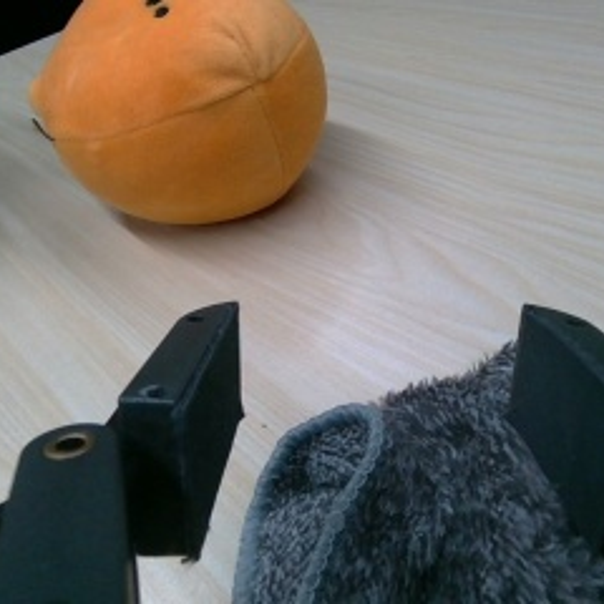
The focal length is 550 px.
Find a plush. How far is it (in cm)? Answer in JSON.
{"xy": [177, 96], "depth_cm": 21.2}
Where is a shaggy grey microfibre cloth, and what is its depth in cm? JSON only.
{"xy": [403, 512], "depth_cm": 13.2}
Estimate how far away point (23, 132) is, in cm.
40.2
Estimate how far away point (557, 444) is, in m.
0.09
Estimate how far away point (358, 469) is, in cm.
13.0
